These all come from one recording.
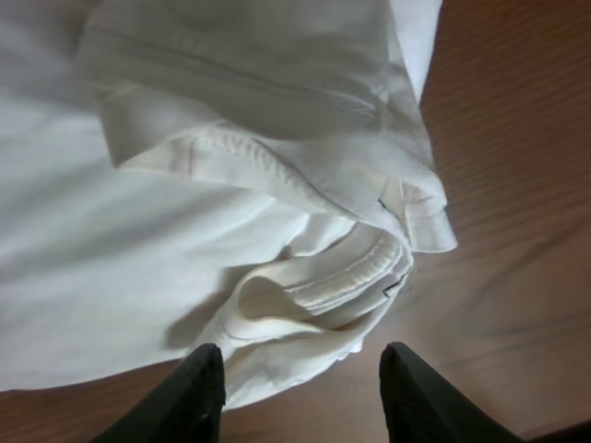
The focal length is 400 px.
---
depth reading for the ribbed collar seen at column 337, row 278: 15.9cm
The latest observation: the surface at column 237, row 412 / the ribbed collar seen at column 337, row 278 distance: 15.6cm
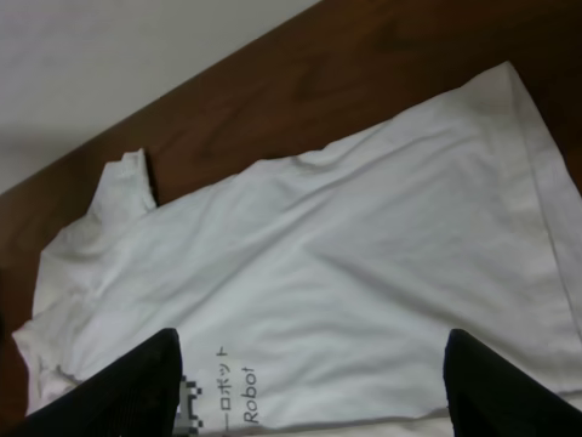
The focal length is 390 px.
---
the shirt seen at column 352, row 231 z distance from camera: 34.0cm
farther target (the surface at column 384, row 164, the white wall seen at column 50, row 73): The white wall seen at column 50, row 73
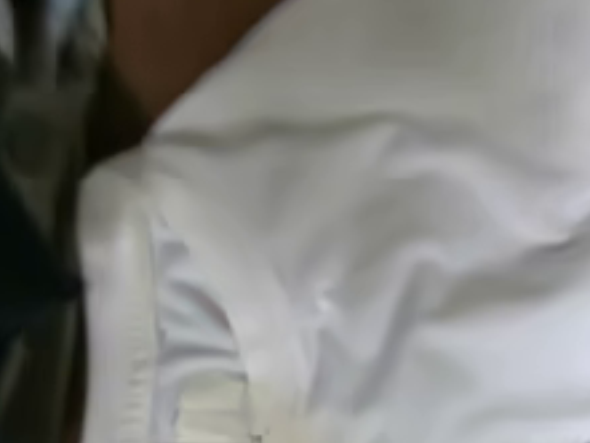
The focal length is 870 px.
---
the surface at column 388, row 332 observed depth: 28.7cm
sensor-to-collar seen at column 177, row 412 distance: 28.2cm
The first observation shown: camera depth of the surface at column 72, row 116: 13.1cm
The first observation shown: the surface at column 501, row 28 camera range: 16.7cm
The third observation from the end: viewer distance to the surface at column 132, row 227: 14.6cm
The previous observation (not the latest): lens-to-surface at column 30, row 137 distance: 54.2cm
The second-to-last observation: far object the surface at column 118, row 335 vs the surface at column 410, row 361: The surface at column 118, row 335
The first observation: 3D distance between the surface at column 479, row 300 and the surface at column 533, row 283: 3.4cm
